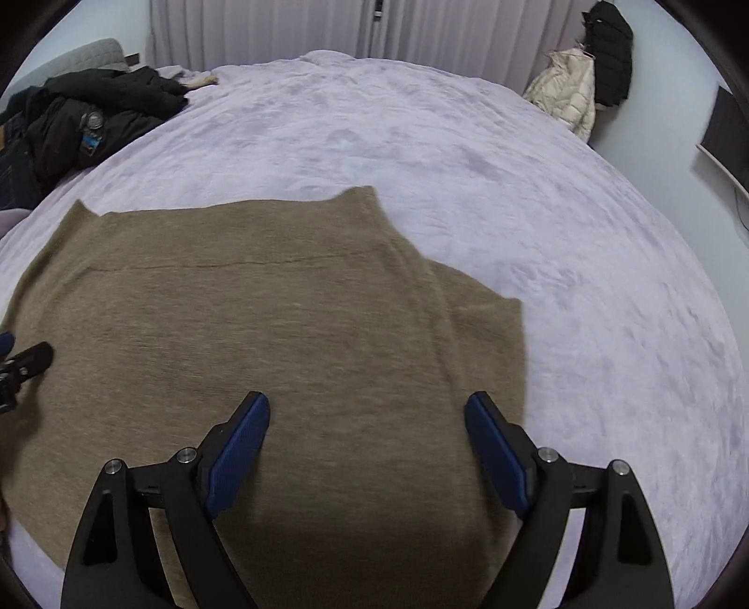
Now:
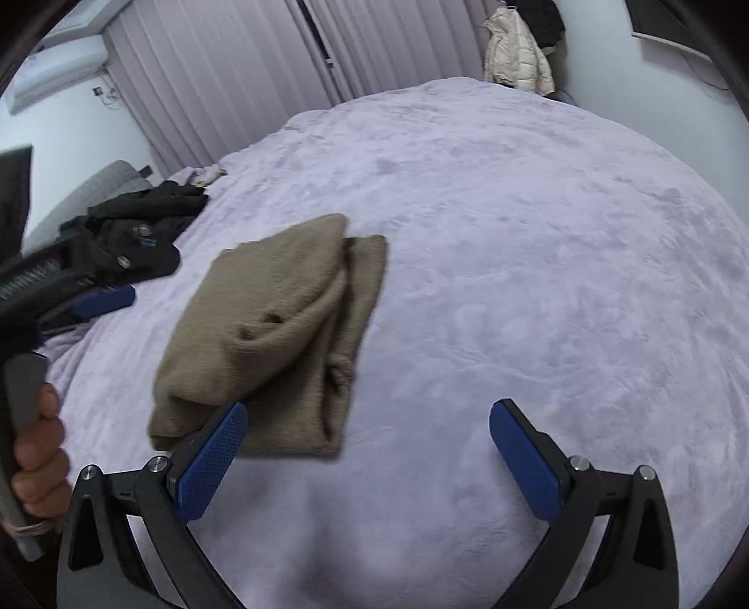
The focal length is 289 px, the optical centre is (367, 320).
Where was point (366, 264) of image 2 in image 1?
[511, 358]
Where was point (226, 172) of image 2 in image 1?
[218, 82]
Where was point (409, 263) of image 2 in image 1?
[554, 370]
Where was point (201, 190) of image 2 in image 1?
[184, 91]
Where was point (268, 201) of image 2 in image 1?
[276, 130]
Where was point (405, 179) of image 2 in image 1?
[509, 196]
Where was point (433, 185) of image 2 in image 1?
[549, 229]
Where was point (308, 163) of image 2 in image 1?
[339, 103]
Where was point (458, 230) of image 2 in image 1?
[597, 330]
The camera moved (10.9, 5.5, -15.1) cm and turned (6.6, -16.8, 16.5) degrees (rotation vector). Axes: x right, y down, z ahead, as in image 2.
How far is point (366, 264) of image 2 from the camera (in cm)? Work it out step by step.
In image 1: (511, 358)
Lens distortion: too large to triangulate
Depth ≈ 25.1 cm
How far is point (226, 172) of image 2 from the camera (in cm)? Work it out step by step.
In image 1: (218, 82)
Lens distortion: too large to triangulate
Depth ≈ 98.2 cm
